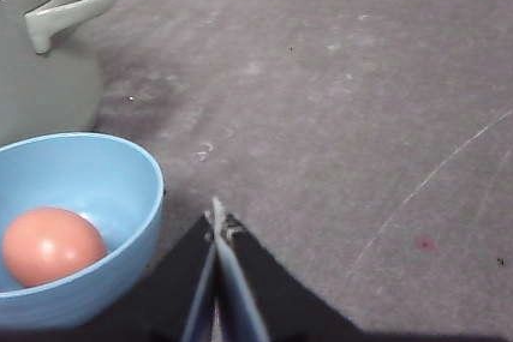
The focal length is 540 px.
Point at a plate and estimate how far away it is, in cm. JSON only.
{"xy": [83, 178], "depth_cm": 31.8}
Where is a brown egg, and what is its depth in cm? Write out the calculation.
Pixel: (51, 245)
Edge pixels: (4, 264), (91, 223)
Size in the image = sqrt((91 - 4)**2 + (264 - 223)**2) = 96 px
Actual size ~ 4.6 cm
Depth = focal length * actual size / size in the image = 540 * 4.6 / 96 = 25.9 cm
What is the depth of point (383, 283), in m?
0.279
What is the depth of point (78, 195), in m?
0.319
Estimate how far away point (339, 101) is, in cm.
44.1
